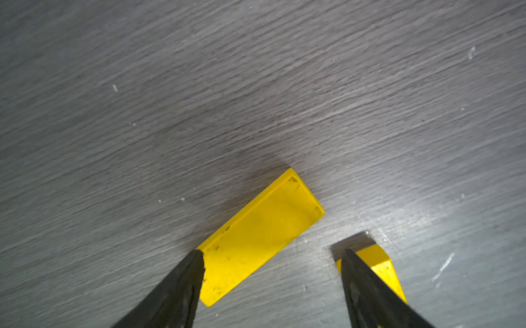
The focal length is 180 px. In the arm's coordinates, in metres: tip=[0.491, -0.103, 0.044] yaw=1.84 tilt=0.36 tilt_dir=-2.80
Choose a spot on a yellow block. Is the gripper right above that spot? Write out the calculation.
Yellow block: pixel (256, 238)
Spot straight below the gripper: (267, 250)
Error right in the image ≈ -0.006 m
Error up in the image ≈ 0.007 m
Image right, in the arm's axes = (cos(yaw), sin(yaw)) = (cos(1.84), sin(1.84)) = (-0.266, 0.964)
Image up, in the arm's axes = (-sin(yaw), cos(yaw)) = (-0.964, -0.266)
Move = error right × image right + error up × image up = -0.006 × (-0.266, 0.964) + 0.007 × (-0.964, -0.266) = (-0.005, -0.008) m
Goal = tip + move = (0.491, -0.103) + (-0.005, -0.008) = (0.486, -0.111) m
Length of the move = √((-0.005)² + (-0.008)²) = 0.009 m
Lined up (within 0.02 m)? 0.009 < 0.02, so yes
